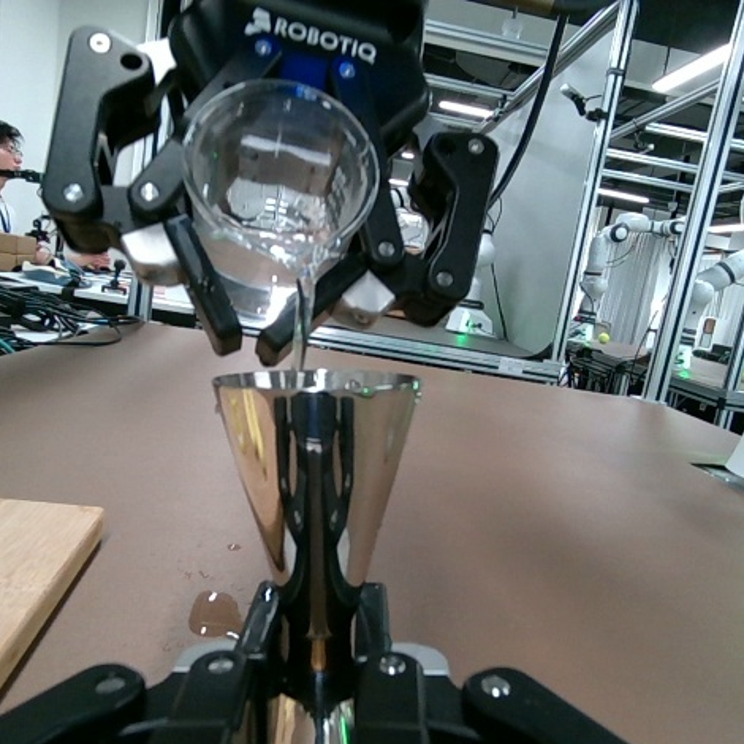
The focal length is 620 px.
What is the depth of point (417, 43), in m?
0.23
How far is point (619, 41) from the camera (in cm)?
186.4
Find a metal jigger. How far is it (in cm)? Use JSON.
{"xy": [317, 436], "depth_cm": 12.4}
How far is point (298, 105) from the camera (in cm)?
18.6
